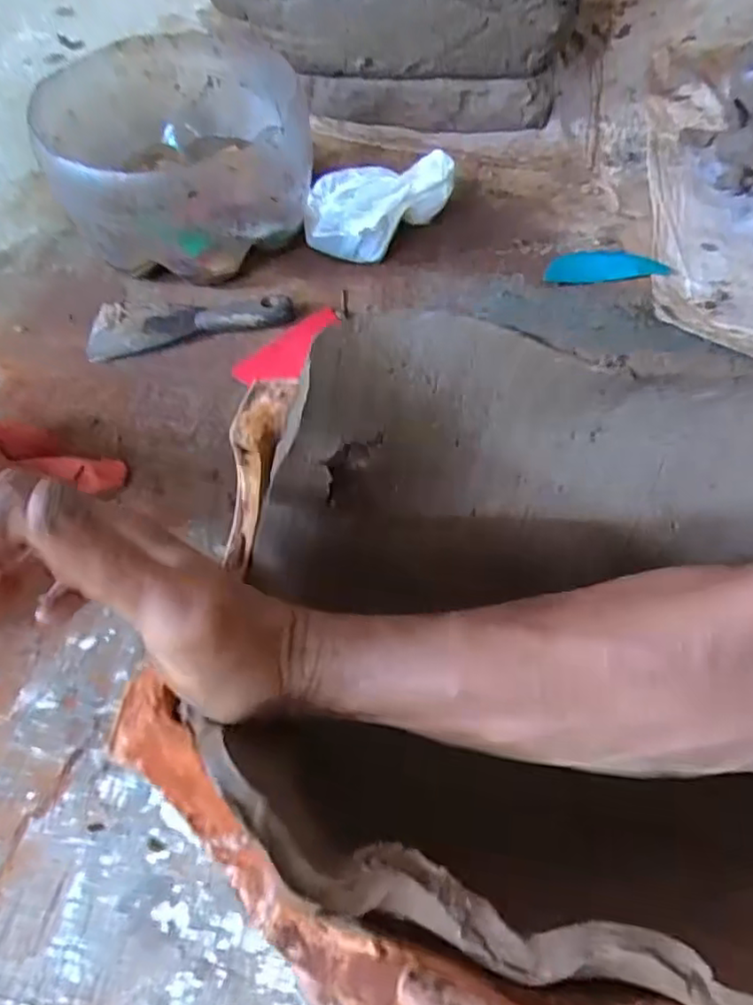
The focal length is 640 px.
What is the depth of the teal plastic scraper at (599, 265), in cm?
61.6
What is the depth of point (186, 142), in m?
0.559
